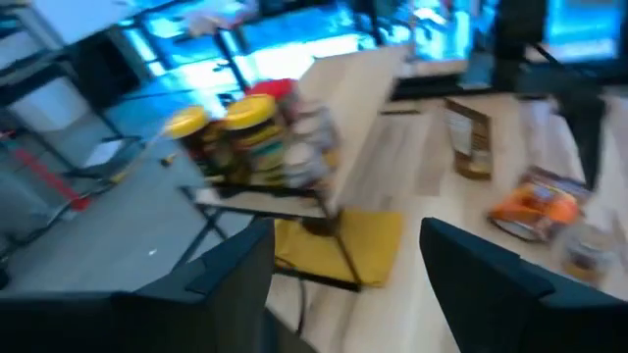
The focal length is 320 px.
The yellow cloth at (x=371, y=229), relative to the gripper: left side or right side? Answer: It's right for the yellow cloth at (x=371, y=229).
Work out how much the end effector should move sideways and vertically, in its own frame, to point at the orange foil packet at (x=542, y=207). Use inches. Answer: You'd move 10.6 inches right and 4.4 inches down.
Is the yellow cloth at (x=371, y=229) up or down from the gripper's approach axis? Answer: Go down.
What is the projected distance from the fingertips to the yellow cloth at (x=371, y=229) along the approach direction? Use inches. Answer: Around 12.3 inches forward.
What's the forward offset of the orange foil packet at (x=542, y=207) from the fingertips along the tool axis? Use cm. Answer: 26.2 centimeters from the fingertips.
